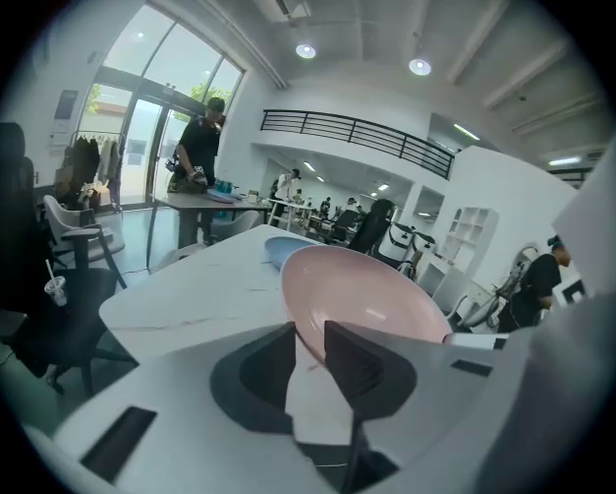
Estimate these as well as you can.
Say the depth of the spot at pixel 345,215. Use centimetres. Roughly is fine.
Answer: 287 cm.
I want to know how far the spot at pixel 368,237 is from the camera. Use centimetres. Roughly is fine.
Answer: 132 cm.
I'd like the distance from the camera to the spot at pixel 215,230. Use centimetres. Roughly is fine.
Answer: 89 cm.
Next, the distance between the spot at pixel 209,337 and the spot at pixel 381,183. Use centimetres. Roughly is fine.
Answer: 635 cm.
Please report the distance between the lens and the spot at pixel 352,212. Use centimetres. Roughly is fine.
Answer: 282 cm.
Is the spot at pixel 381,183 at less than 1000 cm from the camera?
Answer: Yep.
